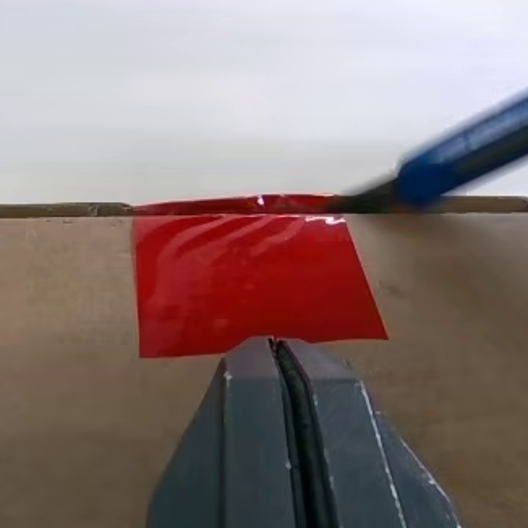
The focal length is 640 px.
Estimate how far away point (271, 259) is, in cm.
12.9
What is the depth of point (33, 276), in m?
0.121
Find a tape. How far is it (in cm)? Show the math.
Location: (258, 274)
Edges: (136, 289), (364, 273)
Apparent size = sqrt((364 - 136)^2 + (289 - 273)^2) = 229 px
Real size ≈ 4.6 cm
Distance = focal length * real size / apparent size = 640 * 4.6 / 229 = 12.9 cm
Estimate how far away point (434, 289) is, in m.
0.130
